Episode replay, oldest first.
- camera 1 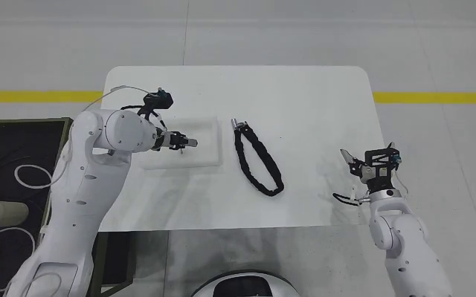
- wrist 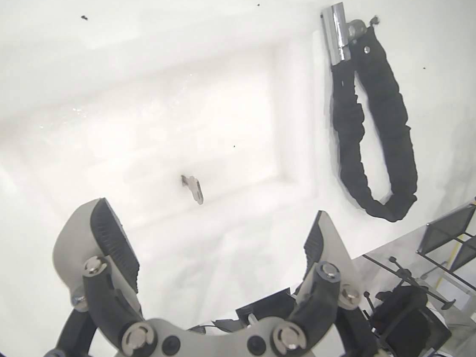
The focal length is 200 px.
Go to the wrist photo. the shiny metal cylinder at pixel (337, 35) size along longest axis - 4.8 centimeters.
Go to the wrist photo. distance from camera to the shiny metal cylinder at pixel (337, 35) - 17.7 centimeters.
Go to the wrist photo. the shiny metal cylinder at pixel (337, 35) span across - 2.1 centimeters.
